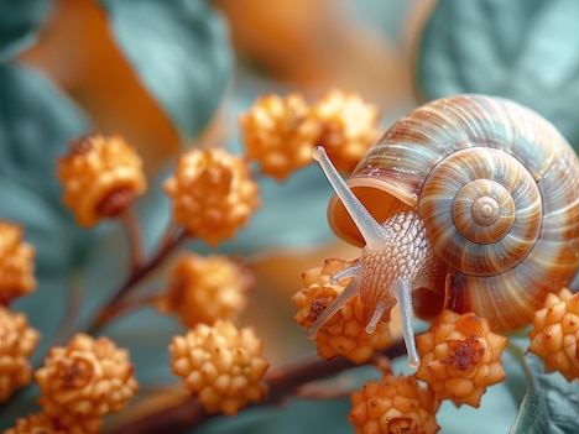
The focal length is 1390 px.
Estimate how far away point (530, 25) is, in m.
0.157
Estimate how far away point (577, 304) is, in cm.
11.5
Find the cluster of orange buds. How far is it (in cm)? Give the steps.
Pixel: (307, 130)
Opposite edges: (243, 137), (377, 124)
Span in the image = √((377 - 243)² + (137 - 124)²) = 135 px
Actual span ≈ 1.3 cm
Depth = focal length · actual span / span in the image = 1390 · 1.3 / 135 = 13.4 cm
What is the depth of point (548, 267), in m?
0.122
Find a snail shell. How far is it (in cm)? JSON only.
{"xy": [460, 217], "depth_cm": 11.9}
